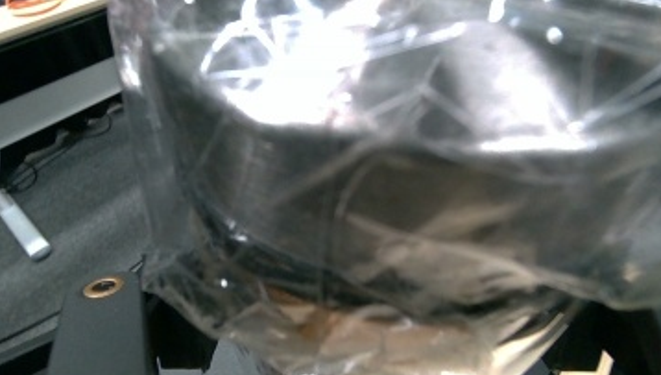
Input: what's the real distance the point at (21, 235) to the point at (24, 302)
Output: 0.30 metres
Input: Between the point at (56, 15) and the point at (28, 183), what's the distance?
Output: 0.90 metres
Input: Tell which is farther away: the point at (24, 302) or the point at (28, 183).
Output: The point at (28, 183)
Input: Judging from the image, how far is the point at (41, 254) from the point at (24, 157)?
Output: 0.69 metres
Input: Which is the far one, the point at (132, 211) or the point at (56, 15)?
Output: The point at (132, 211)
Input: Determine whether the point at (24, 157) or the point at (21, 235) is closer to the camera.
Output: The point at (21, 235)
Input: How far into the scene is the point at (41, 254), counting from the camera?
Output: 1.40 metres
